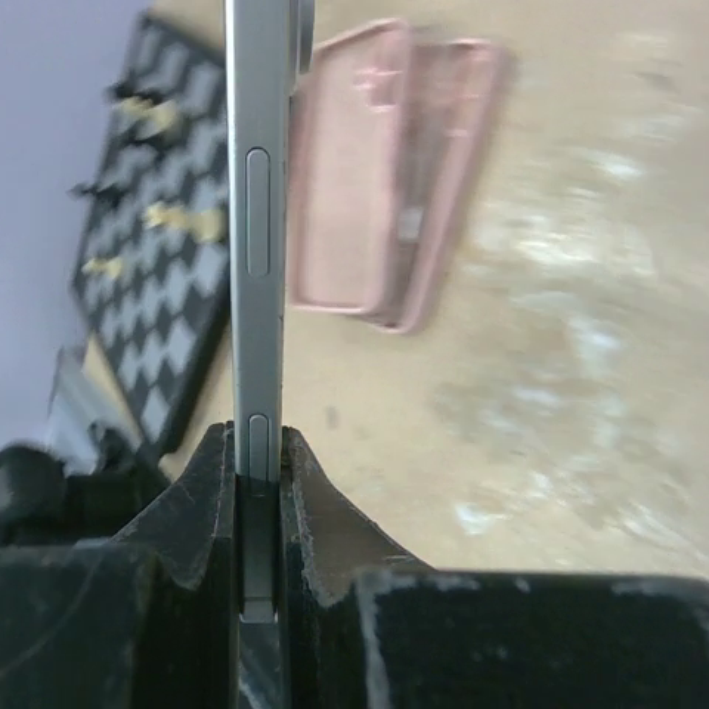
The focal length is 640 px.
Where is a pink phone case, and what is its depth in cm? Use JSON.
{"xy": [455, 74], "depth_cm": 32.7}
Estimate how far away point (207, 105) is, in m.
0.505
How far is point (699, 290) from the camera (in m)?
0.233
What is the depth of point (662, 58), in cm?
24.8
